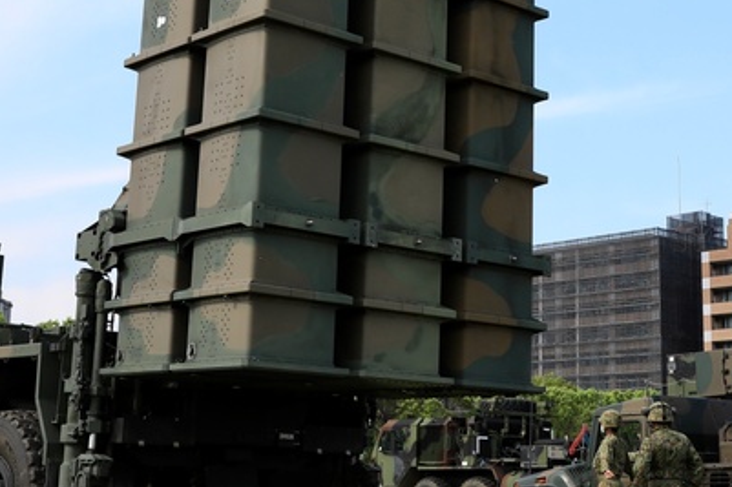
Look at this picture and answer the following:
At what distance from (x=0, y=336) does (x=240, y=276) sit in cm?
348

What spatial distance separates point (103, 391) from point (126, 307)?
56 cm

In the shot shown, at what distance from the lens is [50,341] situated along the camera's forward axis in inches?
378

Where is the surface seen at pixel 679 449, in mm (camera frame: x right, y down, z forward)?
(2802, 1830, 12377)

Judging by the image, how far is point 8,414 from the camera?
32.4ft

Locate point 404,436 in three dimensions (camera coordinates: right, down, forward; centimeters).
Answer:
(76, 373, 2726)

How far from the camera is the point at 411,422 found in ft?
90.3

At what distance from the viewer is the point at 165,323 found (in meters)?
8.83

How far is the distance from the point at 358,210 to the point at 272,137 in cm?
85

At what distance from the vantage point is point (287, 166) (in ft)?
27.4

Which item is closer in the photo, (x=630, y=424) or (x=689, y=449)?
(x=689, y=449)

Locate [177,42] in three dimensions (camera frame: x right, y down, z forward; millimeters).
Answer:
(-1235, -1323, 9060)

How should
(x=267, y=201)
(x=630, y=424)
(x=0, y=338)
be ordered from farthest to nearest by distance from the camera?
(x=630, y=424) > (x=0, y=338) > (x=267, y=201)

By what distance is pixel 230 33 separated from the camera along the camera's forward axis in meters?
8.62

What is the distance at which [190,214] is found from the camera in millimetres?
8908

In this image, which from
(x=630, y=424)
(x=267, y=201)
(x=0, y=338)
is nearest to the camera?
(x=267, y=201)

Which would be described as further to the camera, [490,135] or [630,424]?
[630,424]

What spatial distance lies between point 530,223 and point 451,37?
143cm

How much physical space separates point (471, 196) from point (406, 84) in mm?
913

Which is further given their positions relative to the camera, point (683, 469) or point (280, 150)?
point (683, 469)

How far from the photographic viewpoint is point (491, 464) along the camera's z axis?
75.2 feet

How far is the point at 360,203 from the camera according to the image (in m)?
8.83

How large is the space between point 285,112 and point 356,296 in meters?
1.26
